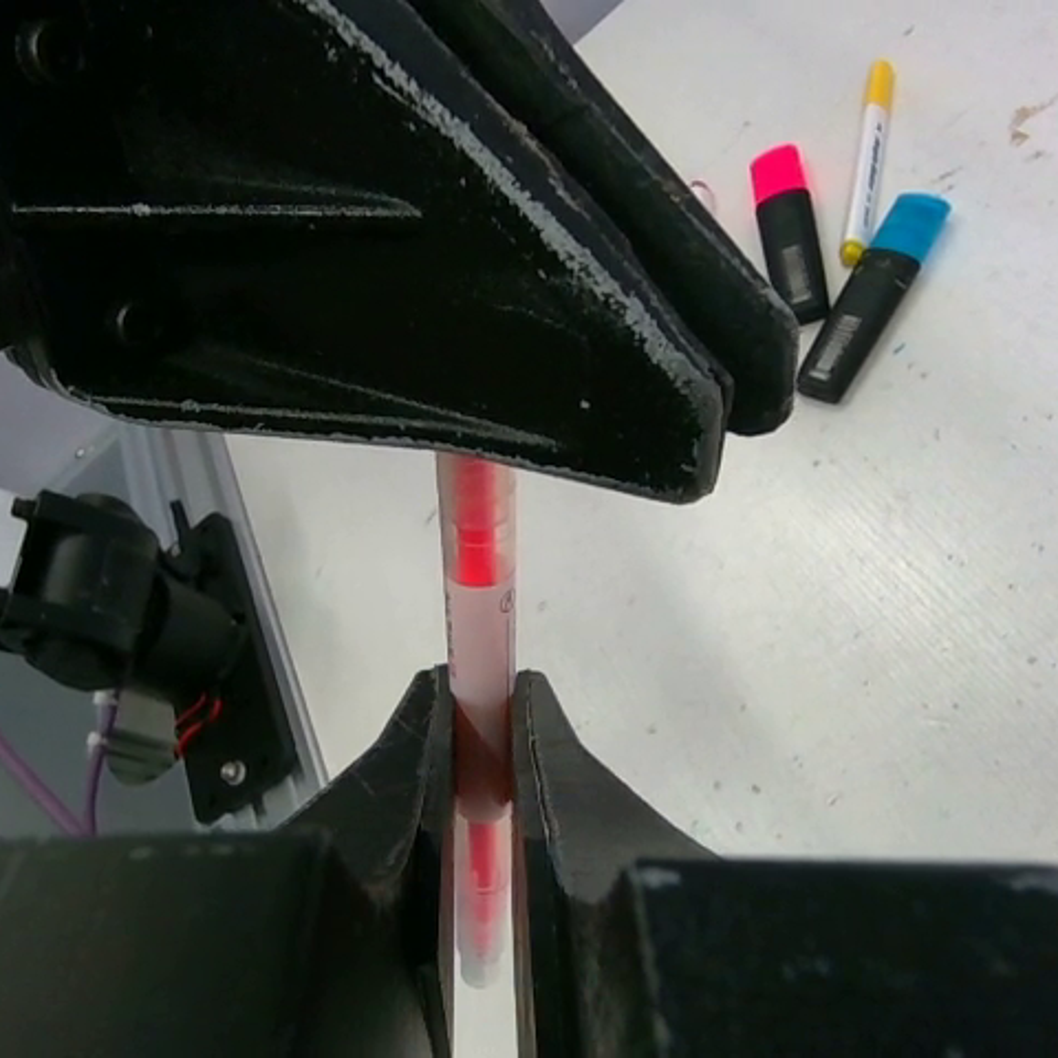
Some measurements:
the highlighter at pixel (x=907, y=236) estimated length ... 11 centimeters
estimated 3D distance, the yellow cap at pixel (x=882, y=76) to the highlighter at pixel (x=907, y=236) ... 12 centimeters
